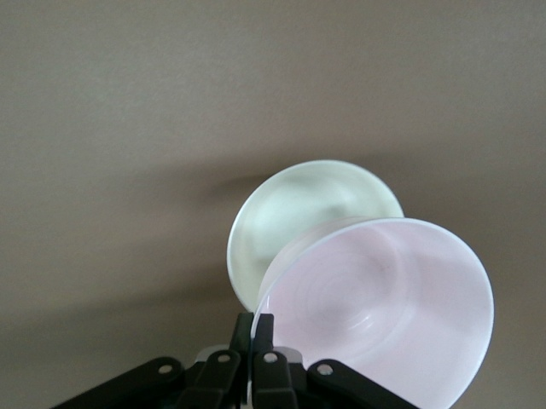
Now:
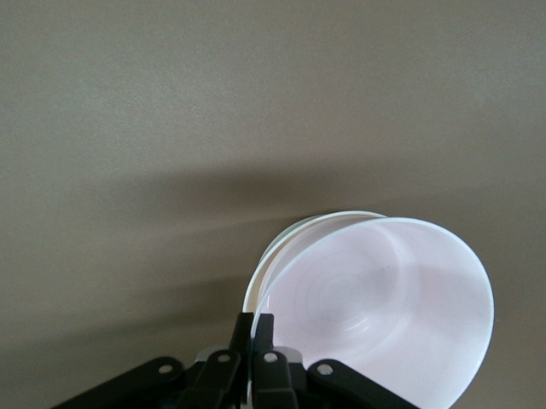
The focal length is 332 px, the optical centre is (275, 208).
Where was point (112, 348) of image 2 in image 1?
[122, 292]
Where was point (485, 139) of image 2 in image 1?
[455, 93]
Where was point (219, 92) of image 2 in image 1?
[204, 57]
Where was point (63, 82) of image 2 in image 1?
[65, 53]
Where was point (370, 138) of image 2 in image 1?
[346, 96]
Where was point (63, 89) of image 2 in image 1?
[65, 60]
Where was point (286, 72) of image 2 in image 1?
[264, 36]
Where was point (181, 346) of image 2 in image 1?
[182, 290]
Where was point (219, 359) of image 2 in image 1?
on the gripper
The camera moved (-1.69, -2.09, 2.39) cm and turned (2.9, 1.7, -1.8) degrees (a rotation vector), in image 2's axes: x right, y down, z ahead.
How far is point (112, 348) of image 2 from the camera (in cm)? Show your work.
Same point in image 1: (122, 292)
Lens distortion: small
Without the rotation = (122, 292) rotated by (-2.9, -1.7, 1.8) degrees = (105, 306)
Shift in y = 306 - 348 = -42 px
Pixels from centre = 306 - 208 = 98 px
Depth = (focal length * move down - pixels from centre * move ahead) / shift = (332 * (-2.09) - 98 * 2.39) / (-42) = (-693.88 - 234.22) / (-42) = -928.1 / (-42) = 22.1 cm
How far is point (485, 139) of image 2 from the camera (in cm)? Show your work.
Same point in image 1: (455, 93)
Lens distortion: small
Without the rotation = (455, 93) rotated by (-2.9, -1.7, 1.8) degrees = (443, 118)
Shift in x = 443 - 485 = -42 px
Pixels from centre = 443 - 275 = 168 px
Depth = (focal length * move right - pixels from centre * move ahead) / shift = (332 * (-1.69) - 168 * 2.39) / (-42) = (-561.08 - 401.52) / (-42) = -962.6 / (-42) = 22.9 cm
